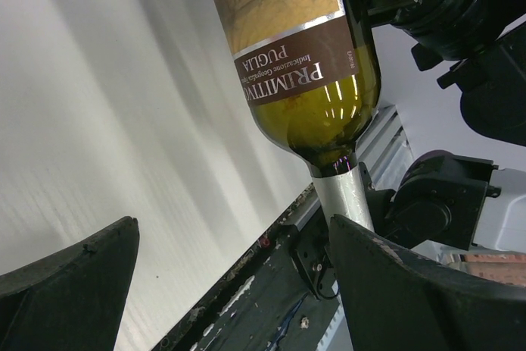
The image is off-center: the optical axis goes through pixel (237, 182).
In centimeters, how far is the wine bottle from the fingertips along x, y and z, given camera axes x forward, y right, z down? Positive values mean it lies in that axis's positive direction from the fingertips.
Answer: (0.0, 3.1, -8.4)
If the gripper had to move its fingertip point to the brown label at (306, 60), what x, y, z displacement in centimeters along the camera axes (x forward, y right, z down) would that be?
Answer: (0.3, 3.4, -7.6)
